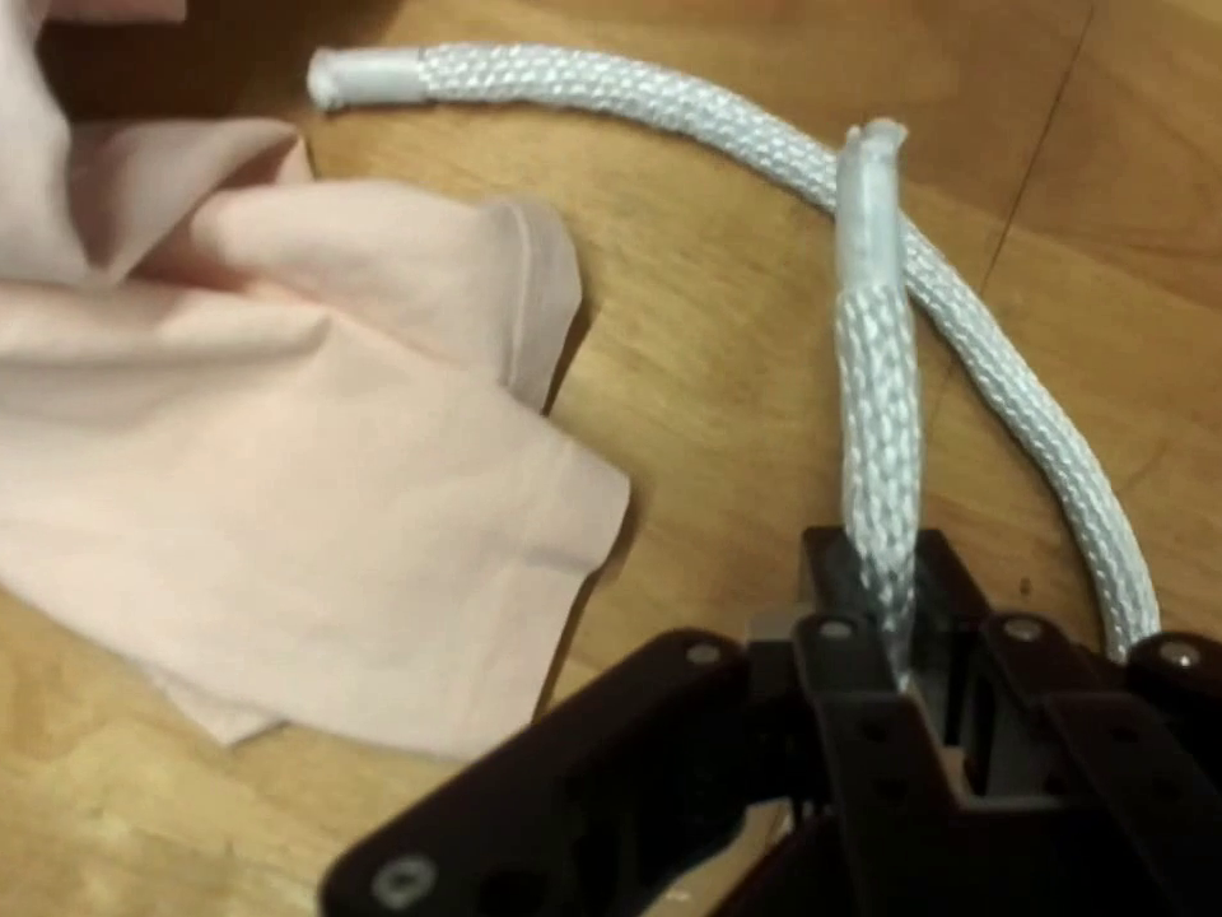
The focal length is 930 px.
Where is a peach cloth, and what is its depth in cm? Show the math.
Location: (336, 445)
Edges: (98, 644), (305, 143)
Apparent span = √((305 - 98)² + (644 - 143)²) = 542 px
Physical span ≈ 13.2 cm
Distance from the camera = focal length · physical span / apparent span = 930 · 13.2 / 542 = 22.6 cm
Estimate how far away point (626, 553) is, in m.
0.24
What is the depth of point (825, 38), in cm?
25.5
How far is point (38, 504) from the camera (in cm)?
22.0
